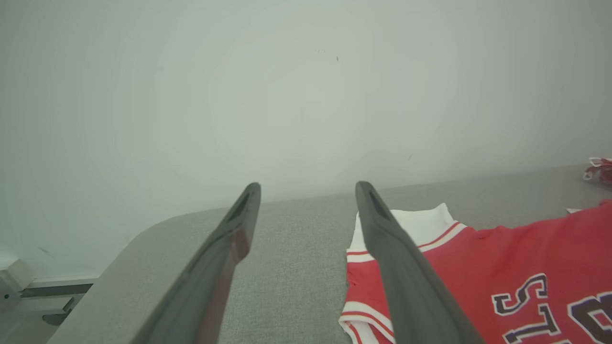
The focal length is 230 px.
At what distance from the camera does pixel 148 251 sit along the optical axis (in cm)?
36.8

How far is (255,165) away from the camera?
583 millimetres

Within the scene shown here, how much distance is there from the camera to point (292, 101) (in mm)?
527

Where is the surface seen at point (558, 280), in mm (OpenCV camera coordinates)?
(267, 103, 230)

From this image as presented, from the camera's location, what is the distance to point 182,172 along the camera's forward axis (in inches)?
22.52

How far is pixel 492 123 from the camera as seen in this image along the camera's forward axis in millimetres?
590

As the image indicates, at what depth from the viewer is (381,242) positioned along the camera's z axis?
0.082 metres

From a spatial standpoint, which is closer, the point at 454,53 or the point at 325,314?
the point at 325,314

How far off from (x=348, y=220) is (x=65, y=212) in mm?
746

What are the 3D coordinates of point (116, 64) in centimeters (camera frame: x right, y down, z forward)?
(-40.0, -25.0, 46.6)

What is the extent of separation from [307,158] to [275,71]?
21.1 centimetres

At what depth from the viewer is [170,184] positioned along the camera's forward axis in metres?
0.582

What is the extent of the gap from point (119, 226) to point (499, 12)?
1070 mm

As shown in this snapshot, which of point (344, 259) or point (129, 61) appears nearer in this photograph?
point (344, 259)

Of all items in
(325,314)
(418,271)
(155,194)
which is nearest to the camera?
(418,271)

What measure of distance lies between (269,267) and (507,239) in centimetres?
30.1

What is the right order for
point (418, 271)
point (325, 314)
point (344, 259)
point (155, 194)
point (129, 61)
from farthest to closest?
point (155, 194) → point (129, 61) → point (344, 259) → point (325, 314) → point (418, 271)

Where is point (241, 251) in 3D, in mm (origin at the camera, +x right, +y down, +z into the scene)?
(-24, 25, 86)

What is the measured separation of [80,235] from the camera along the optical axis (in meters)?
0.619

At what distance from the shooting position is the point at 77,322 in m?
0.264

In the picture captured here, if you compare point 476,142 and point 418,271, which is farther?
point 476,142

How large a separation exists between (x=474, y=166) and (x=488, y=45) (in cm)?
30.2

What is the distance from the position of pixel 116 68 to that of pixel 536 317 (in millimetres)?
768
